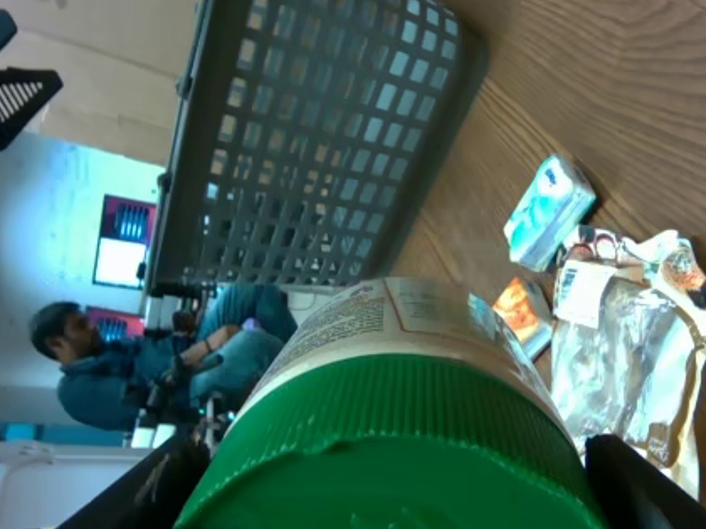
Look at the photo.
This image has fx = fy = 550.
distance from camera to pixel column 7, row 371? I need it in inches. A rough figure will do. Say it as you would aloud. One hundred fifty inches
Compare the depth of pixel column 84, row 259 and pixel column 227, row 489; which is closer to the camera? Pixel column 227, row 489
Estimate, in the real 3D scene, the distance from pixel column 84, row 259 to pixel column 227, row 489. I need it in inches. A rough figure will do. Say it as you would aloud. One hundred sixty-three inches
I'm checking: pixel column 338, row 501 further than 3.8 inches from the camera? No
